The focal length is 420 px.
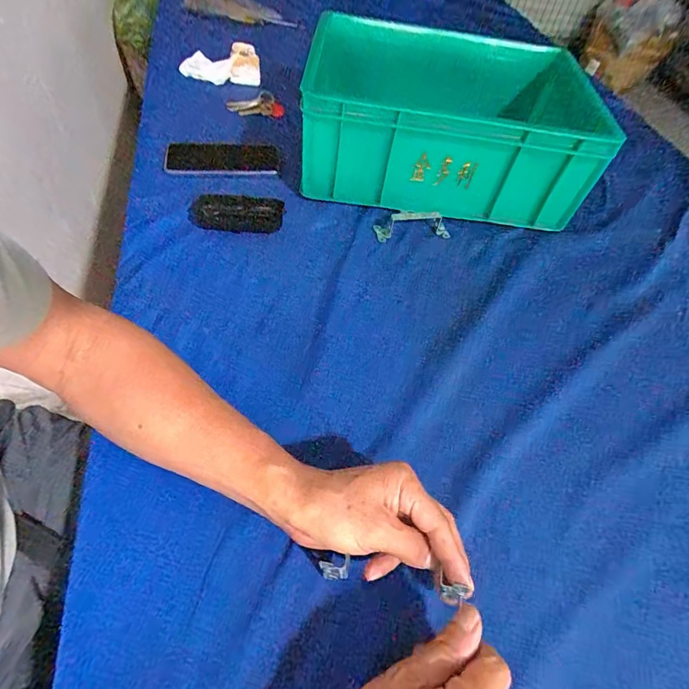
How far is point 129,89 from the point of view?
141.5cm

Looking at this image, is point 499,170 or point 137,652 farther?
point 499,170

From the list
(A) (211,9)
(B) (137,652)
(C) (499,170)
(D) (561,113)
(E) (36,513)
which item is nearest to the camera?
(B) (137,652)

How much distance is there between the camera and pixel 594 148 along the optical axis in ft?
1.66

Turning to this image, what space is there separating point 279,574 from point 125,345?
22.4cm

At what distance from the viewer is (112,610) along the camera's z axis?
314 mm

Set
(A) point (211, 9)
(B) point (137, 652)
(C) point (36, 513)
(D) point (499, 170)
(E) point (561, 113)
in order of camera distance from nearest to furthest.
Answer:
(B) point (137, 652), (C) point (36, 513), (D) point (499, 170), (E) point (561, 113), (A) point (211, 9)

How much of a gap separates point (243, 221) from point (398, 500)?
1.467 feet

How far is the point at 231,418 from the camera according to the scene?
0.34 m

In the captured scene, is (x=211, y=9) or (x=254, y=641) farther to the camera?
(x=211, y=9)

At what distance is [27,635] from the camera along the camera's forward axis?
36.2 cm

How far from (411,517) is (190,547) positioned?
7.28 inches

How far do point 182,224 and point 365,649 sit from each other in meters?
0.56

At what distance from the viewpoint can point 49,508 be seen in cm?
40.4

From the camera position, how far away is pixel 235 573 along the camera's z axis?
0.34 m

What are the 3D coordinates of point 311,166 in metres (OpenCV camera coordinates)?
(-0.047, -0.255, 0.600)

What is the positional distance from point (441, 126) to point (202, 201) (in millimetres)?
335

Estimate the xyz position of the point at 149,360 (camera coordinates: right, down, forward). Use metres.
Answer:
(-0.161, 0.013, 0.346)

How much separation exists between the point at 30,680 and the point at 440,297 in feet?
1.93

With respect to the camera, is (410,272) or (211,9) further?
(211,9)

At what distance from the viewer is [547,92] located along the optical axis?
29.24 inches

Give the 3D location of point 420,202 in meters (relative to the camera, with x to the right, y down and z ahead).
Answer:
(0.113, -0.209, 0.619)

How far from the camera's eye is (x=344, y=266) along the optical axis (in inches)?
23.70
